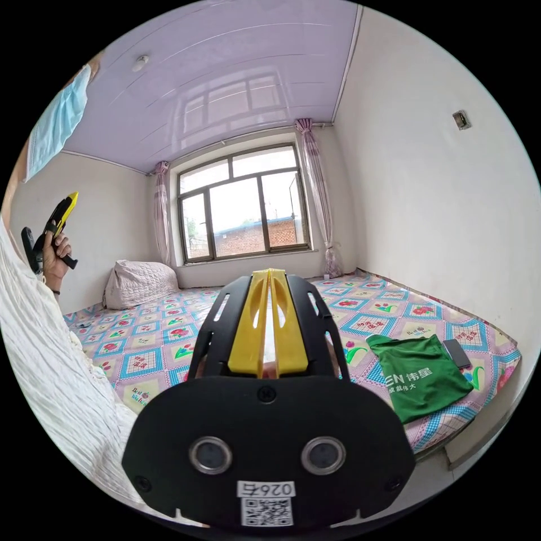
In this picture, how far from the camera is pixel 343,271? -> 212.6cm
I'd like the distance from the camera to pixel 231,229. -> 246.3cm
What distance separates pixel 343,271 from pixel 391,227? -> 101.5cm
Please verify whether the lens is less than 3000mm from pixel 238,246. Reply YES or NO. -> YES
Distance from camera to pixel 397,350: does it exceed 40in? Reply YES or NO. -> NO
